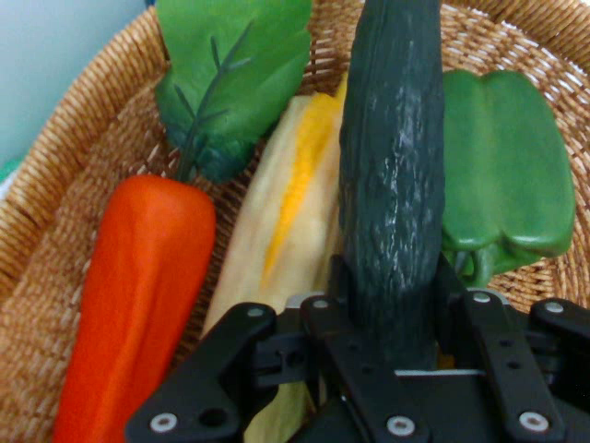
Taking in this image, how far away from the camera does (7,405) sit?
213mm

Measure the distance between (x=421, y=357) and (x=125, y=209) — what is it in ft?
0.388

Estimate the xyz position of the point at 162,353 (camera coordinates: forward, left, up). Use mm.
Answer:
(214, 51, -51)

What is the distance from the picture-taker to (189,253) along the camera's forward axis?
8.49 inches

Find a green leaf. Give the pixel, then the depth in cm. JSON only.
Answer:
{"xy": [235, 78], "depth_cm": 22.0}

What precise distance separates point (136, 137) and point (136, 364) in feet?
0.297

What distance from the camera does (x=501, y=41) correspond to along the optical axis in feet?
0.814

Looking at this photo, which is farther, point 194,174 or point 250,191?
point 194,174

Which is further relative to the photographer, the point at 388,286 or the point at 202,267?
the point at 202,267

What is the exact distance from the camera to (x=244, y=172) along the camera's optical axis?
258 mm

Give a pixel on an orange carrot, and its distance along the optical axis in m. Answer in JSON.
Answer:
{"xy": [138, 296], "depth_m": 0.205}

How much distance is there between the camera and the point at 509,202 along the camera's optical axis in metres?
0.208

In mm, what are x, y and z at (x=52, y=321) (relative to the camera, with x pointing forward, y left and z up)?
(222, 96, -40)

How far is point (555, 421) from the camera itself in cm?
9.3

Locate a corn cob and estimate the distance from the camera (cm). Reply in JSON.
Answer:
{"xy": [285, 221], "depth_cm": 20.6}

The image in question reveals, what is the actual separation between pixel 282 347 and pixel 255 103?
0.382 feet

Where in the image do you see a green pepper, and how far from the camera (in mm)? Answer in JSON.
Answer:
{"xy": [502, 175], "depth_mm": 211}

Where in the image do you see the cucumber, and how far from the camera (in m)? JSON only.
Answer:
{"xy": [391, 175], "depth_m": 0.167}

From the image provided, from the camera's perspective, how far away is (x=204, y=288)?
9.89 inches

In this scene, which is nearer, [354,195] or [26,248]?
[354,195]

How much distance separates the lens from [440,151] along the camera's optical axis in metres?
0.173
